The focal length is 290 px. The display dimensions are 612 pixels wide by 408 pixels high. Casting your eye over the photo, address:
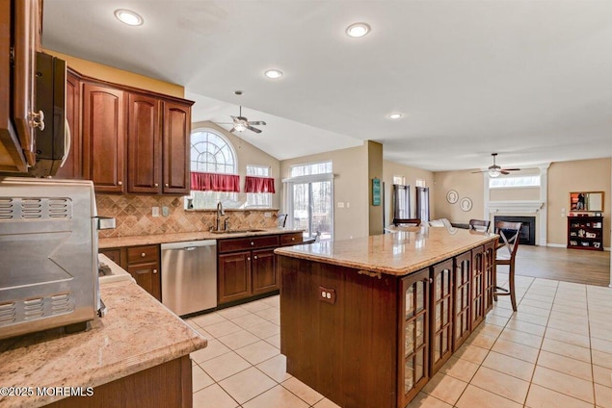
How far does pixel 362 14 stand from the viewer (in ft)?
6.85

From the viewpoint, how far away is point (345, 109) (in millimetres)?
4136

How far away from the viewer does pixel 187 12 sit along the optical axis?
6.79 ft

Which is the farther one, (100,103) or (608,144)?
(608,144)

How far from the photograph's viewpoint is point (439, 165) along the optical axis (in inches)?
390

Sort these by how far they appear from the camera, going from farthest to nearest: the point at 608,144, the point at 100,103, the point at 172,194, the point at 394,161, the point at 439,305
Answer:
the point at 394,161 > the point at 608,144 > the point at 172,194 > the point at 100,103 > the point at 439,305

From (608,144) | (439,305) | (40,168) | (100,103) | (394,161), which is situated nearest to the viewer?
(40,168)

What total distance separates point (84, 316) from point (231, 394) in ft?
4.78

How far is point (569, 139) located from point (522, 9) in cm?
530

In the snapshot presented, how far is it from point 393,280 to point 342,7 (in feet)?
5.98

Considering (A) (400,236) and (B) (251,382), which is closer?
(B) (251,382)

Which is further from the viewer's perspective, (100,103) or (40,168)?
(100,103)

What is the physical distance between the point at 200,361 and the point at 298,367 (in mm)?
829

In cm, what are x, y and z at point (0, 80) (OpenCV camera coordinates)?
(-48, -19, 46)

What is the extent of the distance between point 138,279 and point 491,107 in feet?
15.5

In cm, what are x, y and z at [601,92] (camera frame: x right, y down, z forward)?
(348, -131, 346)

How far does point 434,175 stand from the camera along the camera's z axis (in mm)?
11598

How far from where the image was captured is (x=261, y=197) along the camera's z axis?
8591 millimetres

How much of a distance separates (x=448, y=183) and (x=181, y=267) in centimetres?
1067

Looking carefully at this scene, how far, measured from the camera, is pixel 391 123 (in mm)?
4861

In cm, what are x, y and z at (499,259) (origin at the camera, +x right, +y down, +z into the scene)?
(233, 67, 353)

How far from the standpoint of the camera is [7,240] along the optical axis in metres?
0.71

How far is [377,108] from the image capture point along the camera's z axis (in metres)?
4.08
